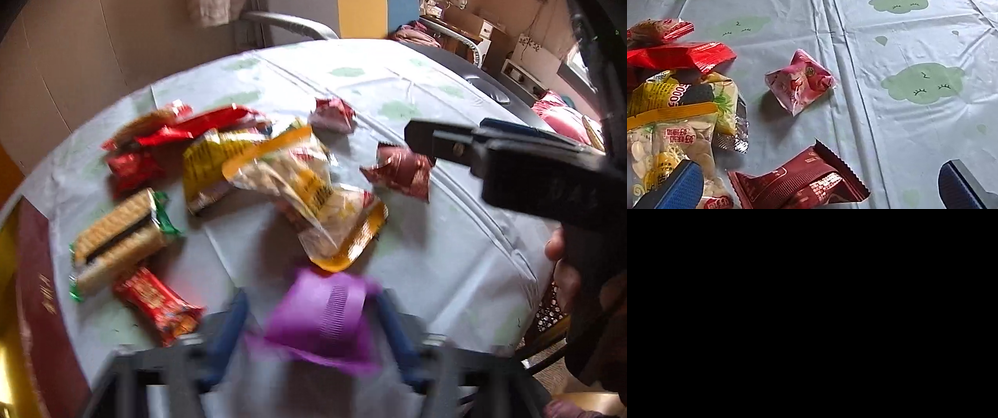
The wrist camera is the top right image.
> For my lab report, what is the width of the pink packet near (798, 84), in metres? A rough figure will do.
0.04 m
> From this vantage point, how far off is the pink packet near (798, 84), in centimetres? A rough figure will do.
21 cm
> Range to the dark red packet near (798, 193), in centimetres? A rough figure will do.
14 cm
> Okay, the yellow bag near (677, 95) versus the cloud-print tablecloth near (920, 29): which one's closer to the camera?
The yellow bag
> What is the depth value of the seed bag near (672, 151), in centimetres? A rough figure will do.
16 cm
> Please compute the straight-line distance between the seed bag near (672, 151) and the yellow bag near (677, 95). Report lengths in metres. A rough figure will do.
0.05 m
